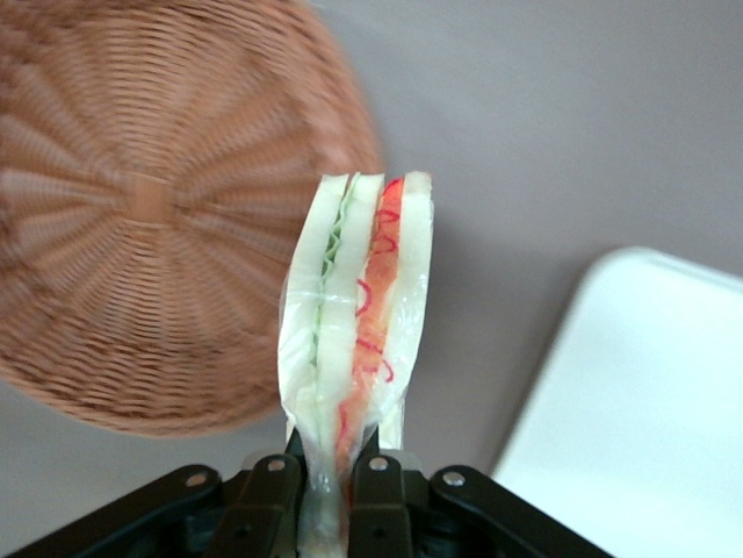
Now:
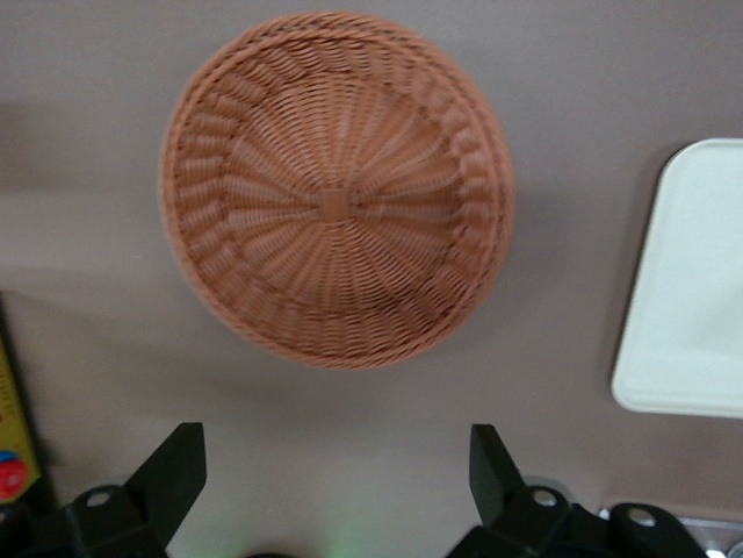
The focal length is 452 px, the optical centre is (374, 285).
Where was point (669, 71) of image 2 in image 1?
[621, 151]
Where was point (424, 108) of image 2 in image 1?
[299, 103]
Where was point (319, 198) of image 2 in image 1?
[131, 183]
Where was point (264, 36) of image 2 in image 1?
out of view
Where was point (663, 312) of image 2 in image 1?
[551, 450]
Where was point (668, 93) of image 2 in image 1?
[614, 178]
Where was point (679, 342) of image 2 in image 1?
[562, 491]
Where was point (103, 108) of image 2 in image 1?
out of view
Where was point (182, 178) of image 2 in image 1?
out of view
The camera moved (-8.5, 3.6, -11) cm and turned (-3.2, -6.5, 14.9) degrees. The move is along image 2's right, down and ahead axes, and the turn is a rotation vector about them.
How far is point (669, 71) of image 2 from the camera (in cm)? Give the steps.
In image 1: (621, 151)
Lens distortion: small
Corrected for the turn = (621, 151) rotated by (3.2, 6.5, -14.9) degrees = (647, 41)
Disparity in y = 41 - 71 = -30 px
Pixels from centre = 41 - 285 = -244 px
Depth = (focal length × move down - pixels from centre × move ahead) / disparity = (452 × 3.6 - (-244) × (-11)) / (-30) = (1627.2 - 2684) / (-30) = -1056.8 / (-30) = 35.2 cm
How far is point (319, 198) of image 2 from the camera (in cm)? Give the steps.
In image 1: (131, 183)
Lens distortion: small
Corrected for the turn = (131, 183) rotated by (3.2, 6.5, -14.9) degrees = (171, 220)
Disparity in x = 171 - 319 = -148 px
Pixels from centre = 171 - 374 = -203 px
Depth = (focal length × move right - pixels from centre × move ahead) / disparity = (452 × (-8.5) - (-203) × (-11)) / (-148) = (-3842 - 2233) / (-148) = -6075 / (-148) = 41.0 cm
